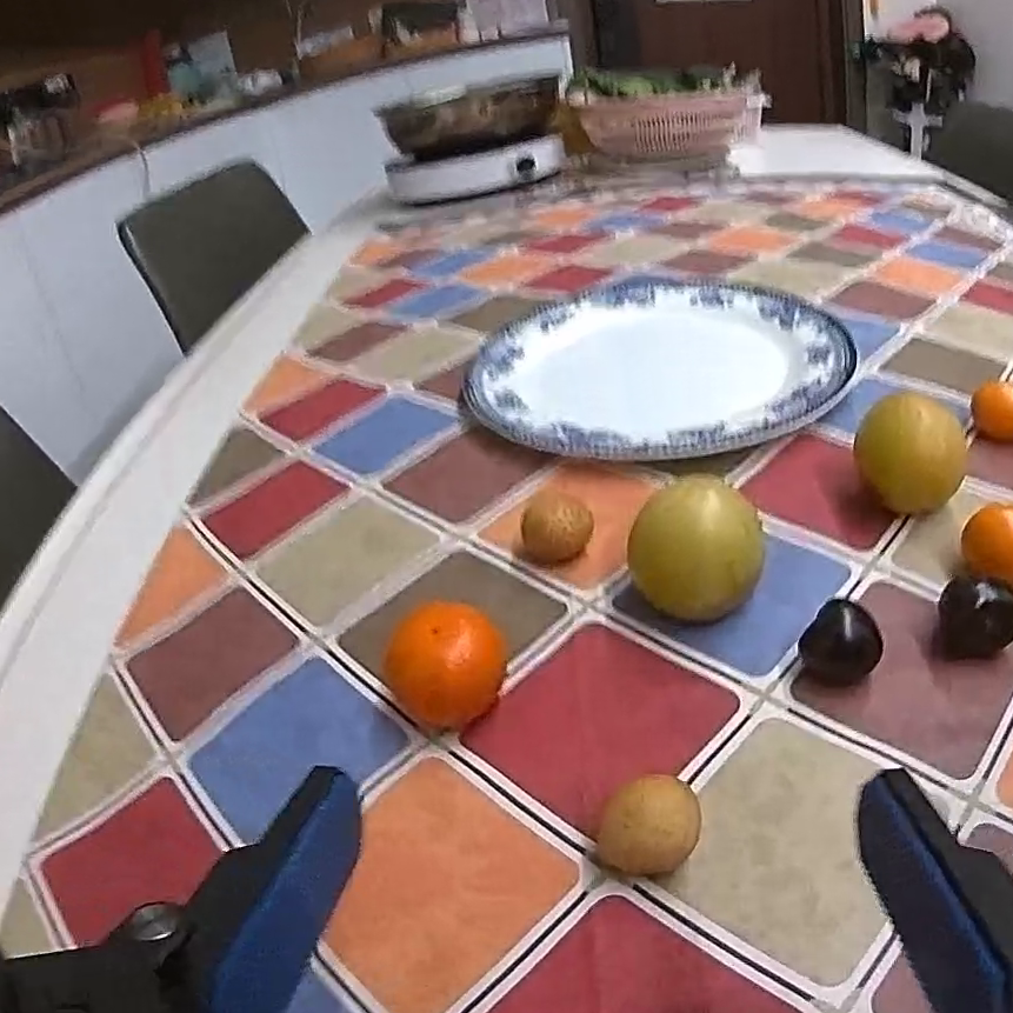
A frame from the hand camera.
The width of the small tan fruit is three centimetres.
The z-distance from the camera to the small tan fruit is eighteen centimetres.
